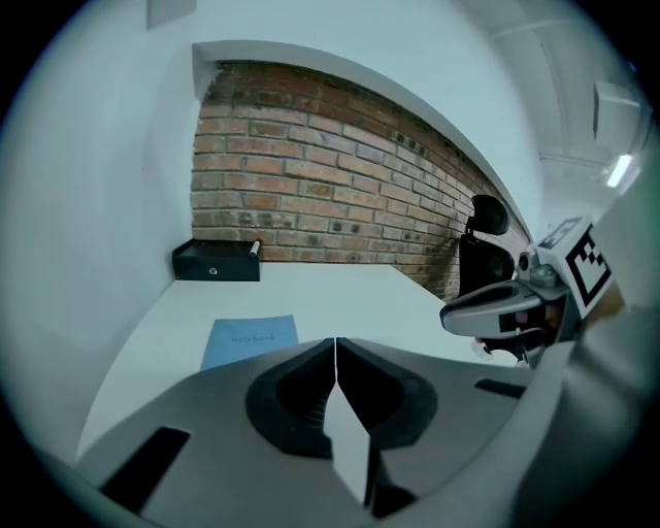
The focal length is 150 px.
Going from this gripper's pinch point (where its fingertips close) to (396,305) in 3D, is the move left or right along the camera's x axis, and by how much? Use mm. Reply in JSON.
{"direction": "right", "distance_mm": 169}

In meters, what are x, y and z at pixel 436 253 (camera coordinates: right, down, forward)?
(0.625, -0.056, 0.835)

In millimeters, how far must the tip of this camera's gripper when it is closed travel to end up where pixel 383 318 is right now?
274

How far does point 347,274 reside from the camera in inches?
21.54

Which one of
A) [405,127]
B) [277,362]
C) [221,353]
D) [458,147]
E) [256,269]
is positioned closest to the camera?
[277,362]

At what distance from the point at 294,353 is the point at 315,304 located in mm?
280

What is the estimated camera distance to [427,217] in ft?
2.33

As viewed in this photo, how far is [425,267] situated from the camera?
841mm

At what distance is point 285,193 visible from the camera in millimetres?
471

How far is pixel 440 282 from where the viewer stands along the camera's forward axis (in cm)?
96.8

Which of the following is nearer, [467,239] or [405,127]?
[405,127]

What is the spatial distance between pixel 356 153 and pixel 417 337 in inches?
23.64

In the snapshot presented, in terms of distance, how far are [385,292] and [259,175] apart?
53.6cm

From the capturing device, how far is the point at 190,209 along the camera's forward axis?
37.9cm

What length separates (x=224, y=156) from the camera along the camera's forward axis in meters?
0.36

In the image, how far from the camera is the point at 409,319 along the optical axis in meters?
0.35

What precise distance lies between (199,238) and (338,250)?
19.83 inches

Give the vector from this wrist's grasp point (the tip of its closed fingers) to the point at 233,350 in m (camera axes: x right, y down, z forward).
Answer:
(-0.160, 0.082, 0.088)

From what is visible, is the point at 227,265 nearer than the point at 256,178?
Yes

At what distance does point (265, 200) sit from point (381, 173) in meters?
0.44

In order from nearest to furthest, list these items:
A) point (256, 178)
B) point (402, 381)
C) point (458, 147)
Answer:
1. point (402, 381)
2. point (256, 178)
3. point (458, 147)

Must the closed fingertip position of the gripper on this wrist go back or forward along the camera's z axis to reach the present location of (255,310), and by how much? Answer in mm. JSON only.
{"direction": "forward", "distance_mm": 192}

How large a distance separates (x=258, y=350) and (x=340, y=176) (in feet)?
1.81

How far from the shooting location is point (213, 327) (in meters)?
0.23

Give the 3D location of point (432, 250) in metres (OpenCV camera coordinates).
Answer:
(0.579, -0.072, 0.812)

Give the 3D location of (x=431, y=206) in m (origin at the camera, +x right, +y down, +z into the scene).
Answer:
(0.507, -0.286, 0.697)

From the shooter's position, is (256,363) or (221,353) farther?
(221,353)
